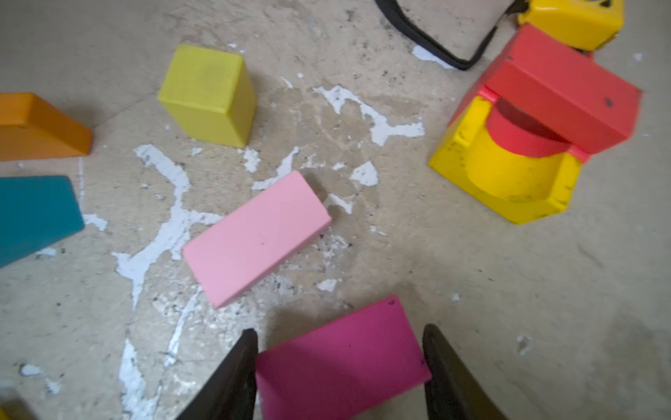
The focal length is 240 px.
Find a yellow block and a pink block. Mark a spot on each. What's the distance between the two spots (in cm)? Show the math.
Yellow block: pixel (206, 95), depth: about 10.2 cm
Pink block: pixel (243, 247), depth: about 10.1 cm
Offset across the image: about 6.3 cm
Depth offset = 10.2 - 10.1 = 0.1 cm
Straight-line distance = sqrt(offset across the image^2 + depth offset^2) = sqrt(6.3^2 + 0.1^2) = 6.3 cm
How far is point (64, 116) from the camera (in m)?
0.108
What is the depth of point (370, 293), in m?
0.116
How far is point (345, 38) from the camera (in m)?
0.155
